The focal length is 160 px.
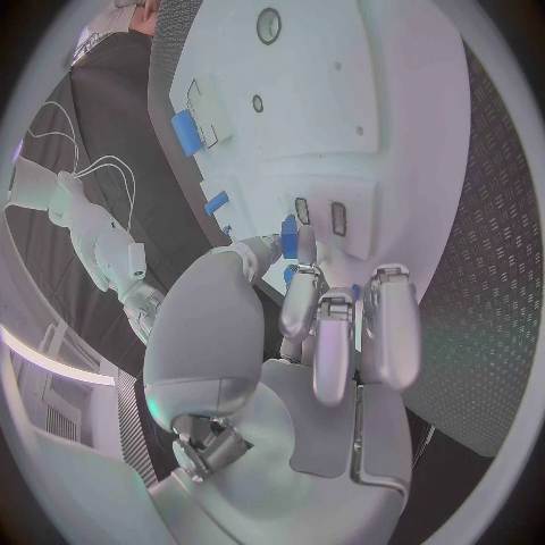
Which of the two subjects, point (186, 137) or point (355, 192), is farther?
point (186, 137)

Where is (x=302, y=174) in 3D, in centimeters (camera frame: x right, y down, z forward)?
(2.3, -6.6, 11.5)

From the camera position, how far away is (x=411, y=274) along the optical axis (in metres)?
0.087

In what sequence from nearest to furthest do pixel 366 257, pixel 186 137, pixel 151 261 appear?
pixel 366 257
pixel 186 137
pixel 151 261

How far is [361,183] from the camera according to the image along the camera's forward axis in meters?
0.080

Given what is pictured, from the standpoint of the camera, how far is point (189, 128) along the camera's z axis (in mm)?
170

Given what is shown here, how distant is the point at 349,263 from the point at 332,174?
6.9cm

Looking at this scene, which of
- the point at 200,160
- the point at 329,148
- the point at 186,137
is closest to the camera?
the point at 329,148

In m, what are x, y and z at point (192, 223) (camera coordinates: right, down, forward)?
(-0.636, -0.321, 1.066)

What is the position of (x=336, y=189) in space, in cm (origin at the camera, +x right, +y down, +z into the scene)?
(4.3, -4.7, 9.4)

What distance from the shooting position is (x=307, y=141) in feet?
0.286

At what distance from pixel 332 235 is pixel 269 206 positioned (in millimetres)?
82

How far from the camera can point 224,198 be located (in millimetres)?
216

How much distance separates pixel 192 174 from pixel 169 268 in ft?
3.234

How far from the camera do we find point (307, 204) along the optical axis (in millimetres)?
124

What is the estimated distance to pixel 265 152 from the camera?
0.121 m

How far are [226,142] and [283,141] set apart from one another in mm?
104

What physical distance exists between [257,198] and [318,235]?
9.3 centimetres

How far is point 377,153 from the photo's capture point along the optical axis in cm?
6.6

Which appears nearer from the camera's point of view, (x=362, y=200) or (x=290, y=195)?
(x=362, y=200)

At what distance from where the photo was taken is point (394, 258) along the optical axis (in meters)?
0.093

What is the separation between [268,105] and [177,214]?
1142 mm

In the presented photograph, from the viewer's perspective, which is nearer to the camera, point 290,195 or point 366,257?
point 366,257
